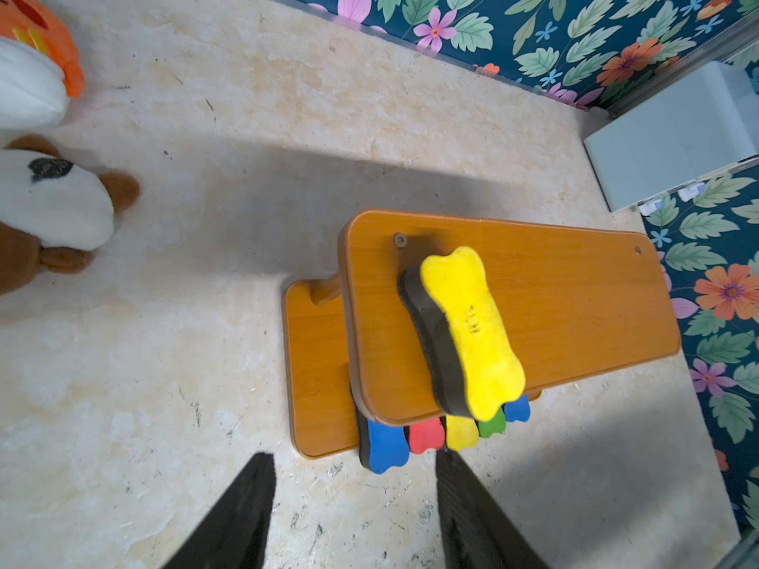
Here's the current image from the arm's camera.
side-to-side offset of the brown-and-white plush from fingertips
A: 20 cm to the right
B: 20 cm to the left
Answer:
B
camera view, up or down, to get the fingers pointed at the brown-and-white plush
A: up
B: down
Answer:
A
What's the camera's distance to the brown-and-white plush?
A: 12 cm
B: 8 cm
C: 5 cm
D: 19 cm
Answer:
D
